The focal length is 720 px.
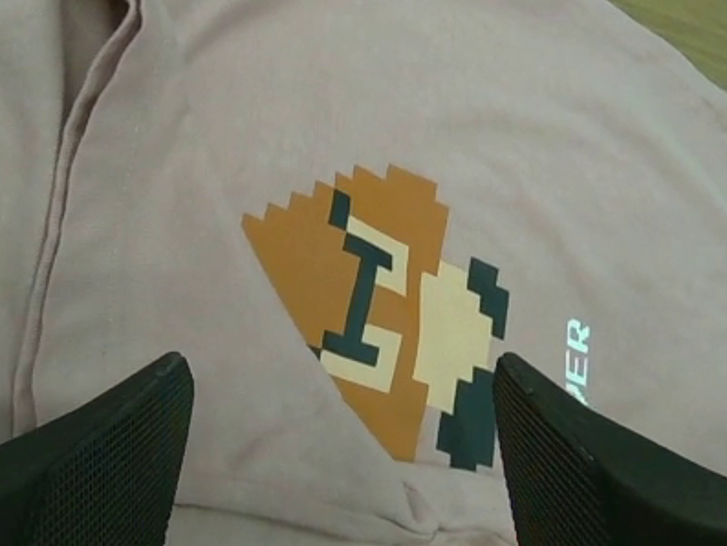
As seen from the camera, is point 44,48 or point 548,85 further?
point 548,85

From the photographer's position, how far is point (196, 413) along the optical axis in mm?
203

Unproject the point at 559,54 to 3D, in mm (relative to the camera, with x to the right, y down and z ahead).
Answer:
(93, -104, 339)

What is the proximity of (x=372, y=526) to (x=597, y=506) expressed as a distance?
15.4 cm

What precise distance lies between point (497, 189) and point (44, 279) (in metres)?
0.177

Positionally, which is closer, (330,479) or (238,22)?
(330,479)

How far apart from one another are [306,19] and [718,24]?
305 millimetres

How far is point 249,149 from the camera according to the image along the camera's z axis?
0.769 feet

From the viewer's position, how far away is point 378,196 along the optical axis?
0.259m

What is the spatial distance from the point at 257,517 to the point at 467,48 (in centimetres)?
20.7

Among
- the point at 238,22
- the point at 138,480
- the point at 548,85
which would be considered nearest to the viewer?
the point at 138,480

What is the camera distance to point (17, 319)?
0.184 meters

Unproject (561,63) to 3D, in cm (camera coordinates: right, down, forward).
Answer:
(9.3, -9.9, 33.8)

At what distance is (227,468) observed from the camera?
8.02 inches

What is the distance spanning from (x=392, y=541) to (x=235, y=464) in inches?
2.35

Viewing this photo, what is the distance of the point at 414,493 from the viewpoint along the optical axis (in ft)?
0.776

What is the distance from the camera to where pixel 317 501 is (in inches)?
8.52

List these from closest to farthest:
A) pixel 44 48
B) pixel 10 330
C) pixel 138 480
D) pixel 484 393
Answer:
pixel 138 480, pixel 10 330, pixel 44 48, pixel 484 393

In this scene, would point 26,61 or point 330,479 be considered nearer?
point 26,61

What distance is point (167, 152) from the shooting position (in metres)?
0.218

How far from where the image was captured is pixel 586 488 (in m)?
0.086

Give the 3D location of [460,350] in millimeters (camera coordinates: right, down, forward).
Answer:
(36, 28, 262)

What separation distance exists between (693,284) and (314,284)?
0.713 ft
